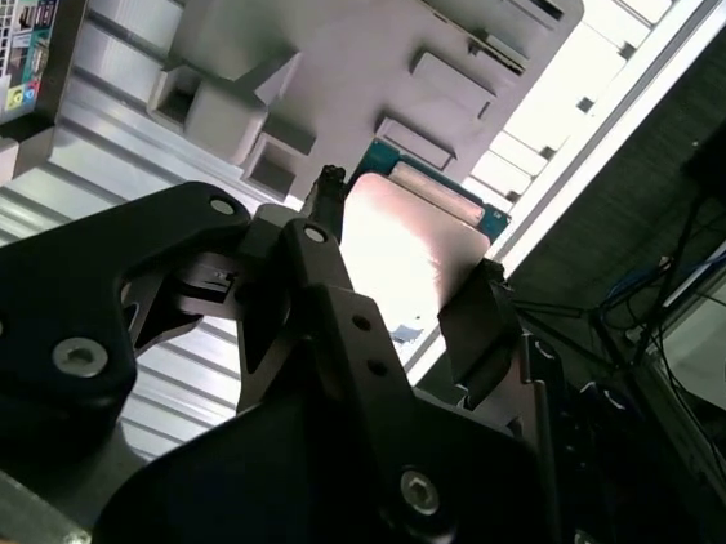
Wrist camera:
Can you tell me which is farther away, the point at (x=568, y=196) or the point at (x=36, y=23)?
=> The point at (x=568, y=196) sits farther back.
i need the depth for the point at (x=199, y=107)
=> Looks like 21.6 centimeters.
I'm trying to tell which is farther from the camera, the point at (x=56, y=288) or the point at (x=286, y=334).
=> The point at (x=286, y=334).
